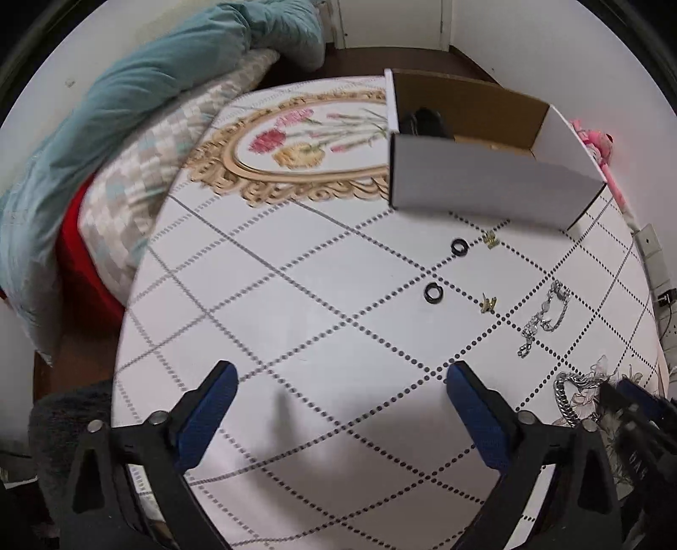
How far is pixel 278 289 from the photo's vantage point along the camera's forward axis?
0.579ft

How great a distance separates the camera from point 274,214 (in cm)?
20.3

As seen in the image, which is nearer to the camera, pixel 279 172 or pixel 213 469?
pixel 213 469

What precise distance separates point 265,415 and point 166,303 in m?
0.126

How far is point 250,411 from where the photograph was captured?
14.6cm

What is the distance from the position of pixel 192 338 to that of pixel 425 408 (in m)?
0.168

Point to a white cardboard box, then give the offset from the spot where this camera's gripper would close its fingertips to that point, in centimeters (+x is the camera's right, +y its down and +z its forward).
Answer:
[487,182], offset (10.1, -10.7, 1.7)

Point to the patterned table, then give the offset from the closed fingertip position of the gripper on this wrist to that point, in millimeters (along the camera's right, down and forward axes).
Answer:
(296, 296), offset (-29, -28, 42)

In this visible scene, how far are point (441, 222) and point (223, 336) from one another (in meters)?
0.180

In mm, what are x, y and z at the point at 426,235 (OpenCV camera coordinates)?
(63, -38, 180)

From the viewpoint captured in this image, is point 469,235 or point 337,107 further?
point 337,107

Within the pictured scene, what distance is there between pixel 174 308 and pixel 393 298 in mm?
170

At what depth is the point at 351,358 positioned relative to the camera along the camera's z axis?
0.504 feet

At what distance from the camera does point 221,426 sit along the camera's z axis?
142mm

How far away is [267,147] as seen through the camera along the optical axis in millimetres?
244

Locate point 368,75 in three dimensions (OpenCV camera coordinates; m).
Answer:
(0.160, -1.226, 1.123)

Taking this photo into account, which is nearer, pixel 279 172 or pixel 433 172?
pixel 433 172

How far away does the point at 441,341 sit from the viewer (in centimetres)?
15.1

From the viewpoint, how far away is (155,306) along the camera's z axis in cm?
18.3

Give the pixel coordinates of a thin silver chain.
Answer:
[544, 317]
